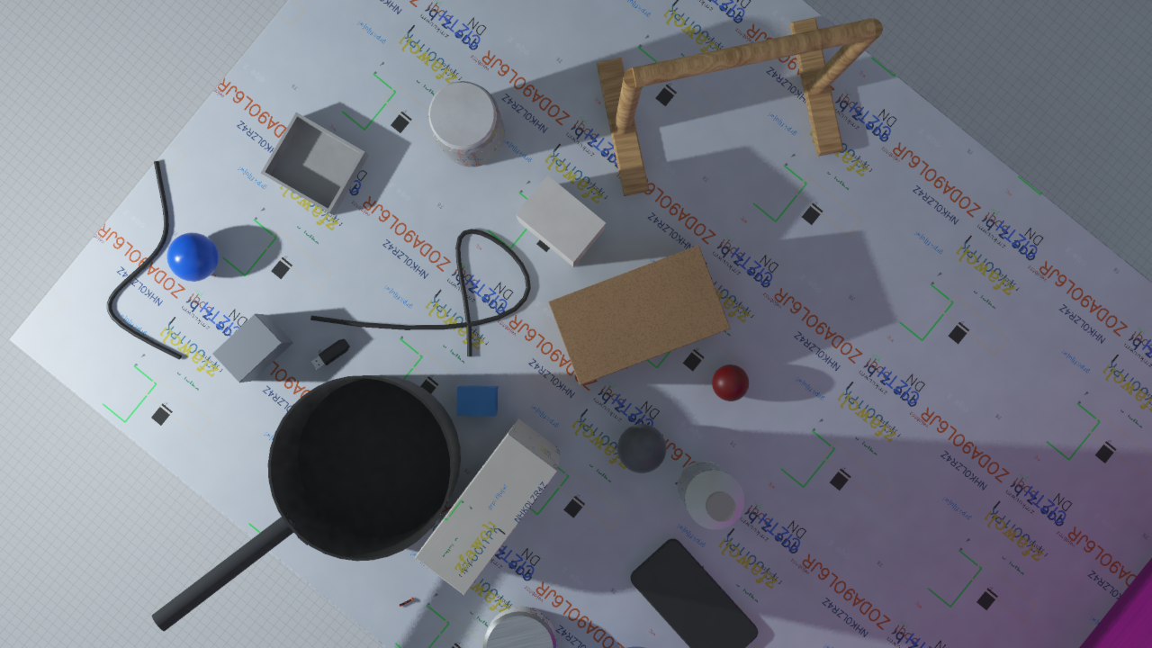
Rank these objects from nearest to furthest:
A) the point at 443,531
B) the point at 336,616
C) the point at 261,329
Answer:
the point at 443,531 → the point at 261,329 → the point at 336,616

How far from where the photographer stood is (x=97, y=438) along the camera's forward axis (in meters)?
2.108

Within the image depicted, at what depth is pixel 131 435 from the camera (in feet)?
4.503

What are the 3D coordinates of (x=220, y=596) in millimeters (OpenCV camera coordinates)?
(-642, 491, 2105)

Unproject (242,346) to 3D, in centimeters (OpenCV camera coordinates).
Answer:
(-37.7, 2.6, 132.0)

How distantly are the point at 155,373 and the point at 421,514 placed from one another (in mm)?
355

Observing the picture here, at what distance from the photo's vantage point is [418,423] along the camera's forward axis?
1.369 meters

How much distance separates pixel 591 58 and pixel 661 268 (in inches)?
10.75

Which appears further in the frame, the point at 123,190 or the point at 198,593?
the point at 123,190

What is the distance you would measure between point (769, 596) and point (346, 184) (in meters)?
0.690

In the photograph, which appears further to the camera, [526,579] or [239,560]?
[526,579]

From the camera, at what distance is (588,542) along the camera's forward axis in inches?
54.00

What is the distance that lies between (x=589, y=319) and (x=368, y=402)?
284 mm

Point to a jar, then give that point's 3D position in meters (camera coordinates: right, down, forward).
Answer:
(466,123), at (-0.117, -0.215, 1.253)

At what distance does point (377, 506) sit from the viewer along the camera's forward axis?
136.8 centimetres

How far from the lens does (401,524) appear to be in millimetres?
1367

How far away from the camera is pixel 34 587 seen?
2104 mm

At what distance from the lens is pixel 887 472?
137.3 centimetres
